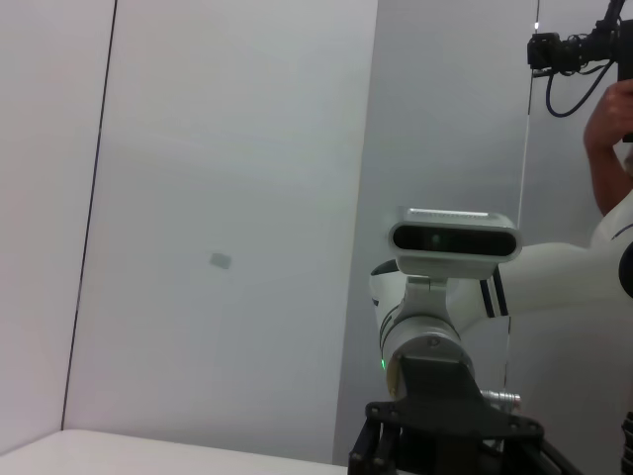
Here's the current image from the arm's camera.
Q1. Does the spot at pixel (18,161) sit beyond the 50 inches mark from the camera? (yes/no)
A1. No.

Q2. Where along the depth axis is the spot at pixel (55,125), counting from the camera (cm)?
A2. I'd estimate 78.3 centimetres.

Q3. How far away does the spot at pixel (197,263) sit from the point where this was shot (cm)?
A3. I'd say 89.5 centimetres.

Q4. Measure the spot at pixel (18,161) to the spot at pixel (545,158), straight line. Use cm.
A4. Around 96.2 centimetres, point to point.

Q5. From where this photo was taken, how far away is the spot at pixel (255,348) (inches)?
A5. About 35.3 inches from the camera.

